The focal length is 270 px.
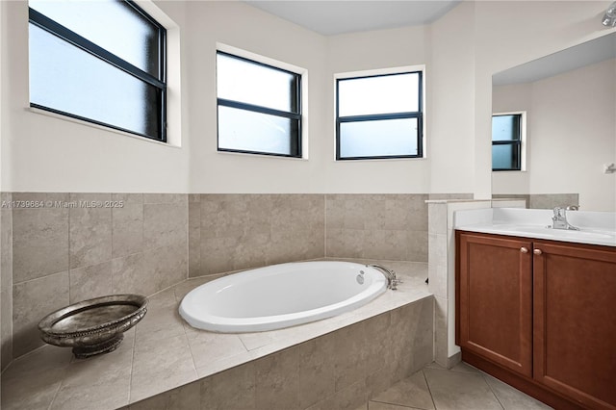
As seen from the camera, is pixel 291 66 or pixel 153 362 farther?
pixel 291 66

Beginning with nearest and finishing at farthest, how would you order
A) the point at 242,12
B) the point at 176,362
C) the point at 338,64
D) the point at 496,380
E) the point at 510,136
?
the point at 176,362 < the point at 496,380 < the point at 510,136 < the point at 242,12 < the point at 338,64

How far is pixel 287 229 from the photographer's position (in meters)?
2.61

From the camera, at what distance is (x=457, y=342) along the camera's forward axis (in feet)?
5.58

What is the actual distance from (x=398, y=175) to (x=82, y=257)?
252 centimetres

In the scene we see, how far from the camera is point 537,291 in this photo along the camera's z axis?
1343 millimetres

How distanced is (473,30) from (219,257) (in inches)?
113

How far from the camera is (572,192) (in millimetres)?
1673

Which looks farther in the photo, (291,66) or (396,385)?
(291,66)

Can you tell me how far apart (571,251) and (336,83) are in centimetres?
244

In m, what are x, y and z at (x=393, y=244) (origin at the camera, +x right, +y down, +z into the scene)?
(0.86, 0.40, 2.70)

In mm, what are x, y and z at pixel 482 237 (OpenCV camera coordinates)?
(1036, 191, 1588)

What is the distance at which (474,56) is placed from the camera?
2.24m

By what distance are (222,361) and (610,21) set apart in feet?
8.69

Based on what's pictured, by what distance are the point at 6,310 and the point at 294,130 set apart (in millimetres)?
2365

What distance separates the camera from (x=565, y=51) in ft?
5.59

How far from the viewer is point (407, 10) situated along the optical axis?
239 cm

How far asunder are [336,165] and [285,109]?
0.78 metres

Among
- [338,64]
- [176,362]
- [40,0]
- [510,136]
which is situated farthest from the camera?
[338,64]

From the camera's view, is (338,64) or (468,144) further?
(338,64)

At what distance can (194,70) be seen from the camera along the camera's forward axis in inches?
86.0

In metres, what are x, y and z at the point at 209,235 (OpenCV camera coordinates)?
(-0.83, 0.25, 2.24)

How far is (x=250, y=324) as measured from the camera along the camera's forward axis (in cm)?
127
